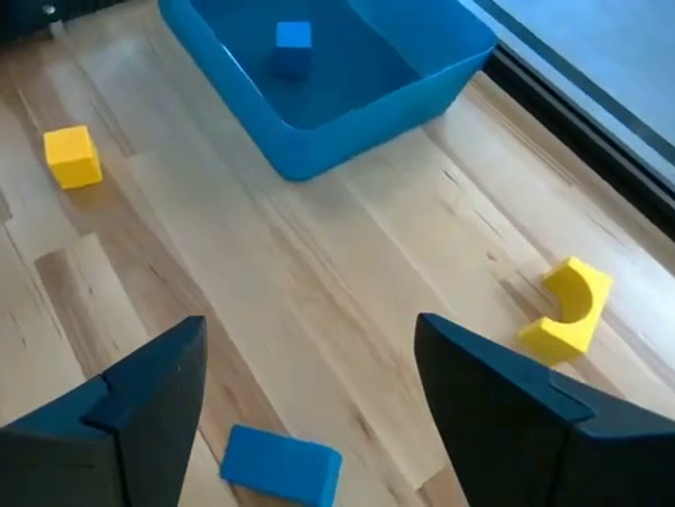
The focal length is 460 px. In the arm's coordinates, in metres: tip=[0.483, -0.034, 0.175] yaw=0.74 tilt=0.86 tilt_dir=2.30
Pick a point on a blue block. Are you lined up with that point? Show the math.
Blue block: at (284, 466)
Where the gripper would land if lowered straight down: (289, 433)
Gap right in the picture ≈ -0.003 m
Gap up in the picture ≈ -0.019 m
Picture right, in the arm's axes = (cos(yaw), sin(yaw)) = (cos(0.74), sin(0.74)) = (0.738, 0.674)
Picture up, in the arm's axes = (-sin(yaw), cos(yaw)) = (-0.674, 0.738)
Move = gap right × picture right + gap up × picture up = -0.003 × (0.738, 0.674) + (-0.019) × (-0.674, 0.738) = (0.011, -0.016) m
Target = tip + move = (0.483, -0.034) + (0.011, -0.016) = (0.494, -0.050) m
Length of the move = √(0.011² + (-0.016)²) = 0.019 m
Lined up (within 0.02 m)? 0.019 < 0.02, so yes
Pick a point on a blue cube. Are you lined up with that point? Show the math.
Blue cube: at (294, 30)
Where the gripper would land if lowered straight down: (289, 433)
Gap right in the picture ≈ 0.008 m
Gap up in the picture ≈ 0.305 m
Picture right, in the arm's axes = (cos(yaw), sin(yaw)) = (cos(0.74), sin(0.74)) = (0.738, 0.674)
Picture up, in the arm's axes = (-sin(yaw), cos(yaw)) = (-0.674, 0.738)
Move = gap right × picture right + gap up × picture up = 0.008 × (0.738, 0.674) + 0.305 × (-0.674, 0.738) = (-0.200, 0.230) m
Target = tip + move = (0.483, -0.034) + (-0.200, 0.230) = (0.283, 0.196) m
Length of the move = √((-0.200)² + 0.230²) = 0.305 m
Lined up (within 0.02 m)? 0.305 ≥ 0.02, so no
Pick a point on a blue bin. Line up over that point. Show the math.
Blue bin: at (402, 49)
Where the gripper would land if lowered straight down: (289, 433)
Gap right in the picture ≈ 0.107 m
Gap up in the picture ≈ 0.322 m
Picture right, in the arm's axes = (cos(yaw), sin(yaw)) = (cos(0.74), sin(0.74)) = (0.738, 0.674)
Picture up, in the arm's axes = (-sin(yaw), cos(yaw)) = (-0.674, 0.738)
Move = gap right × picture right + gap up × picture up = 0.107 × (0.738, 0.674) + 0.322 × (-0.674, 0.738) = (-0.138, 0.310) m
Target = tip + move = (0.483, -0.034) + (-0.138, 0.310) = (0.345, 0.276) m
Length of the move = √((-0.138)² + 0.310²) = 0.339 m
Lined up to begin with (within 0.02 m)? 0.339 ≥ 0.02, so no
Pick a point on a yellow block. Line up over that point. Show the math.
Yellow block: at (72, 154)
Where the gripper would land if lowered straight down: (289, 433)
Gap right in the picture ≈ -0.148 m
Gap up in the picture ≈ 0.174 m
Picture right, in the arm's axes = (cos(yaw), sin(yaw)) = (cos(0.74), sin(0.74)) = (0.738, 0.674)
Picture up, in the arm's axes = (-sin(yaw), cos(yaw)) = (-0.674, 0.738)
Move = gap right × picture right + gap up × picture up = -0.148 × (0.738, 0.674) + 0.174 × (-0.674, 0.738) = (-0.226, 0.029) m
Target = tip + move = (0.483, -0.034) + (-0.226, 0.029) = (0.257, -0.005) m
Length of the move = √((-0.226)² + 0.029²) = 0.228 m
Lined up to begin with (within 0.02 m)? 0.228 ≥ 0.02, so no
